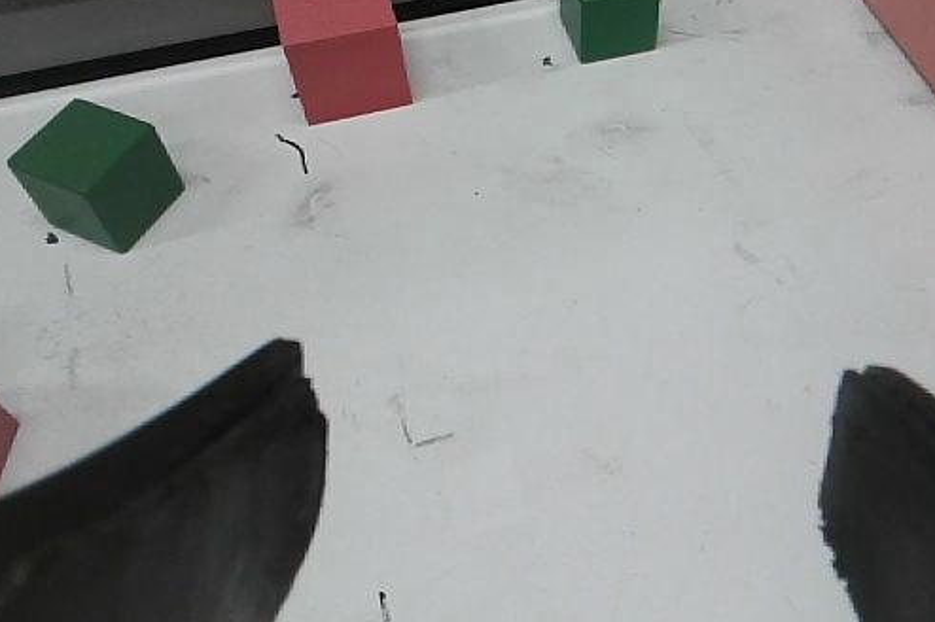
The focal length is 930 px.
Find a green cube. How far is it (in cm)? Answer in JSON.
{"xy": [97, 172], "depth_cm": 43.0}
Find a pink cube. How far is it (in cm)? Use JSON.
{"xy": [337, 21], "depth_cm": 48.0}
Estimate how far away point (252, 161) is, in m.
0.50
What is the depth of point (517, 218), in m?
0.48
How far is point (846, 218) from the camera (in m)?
0.48
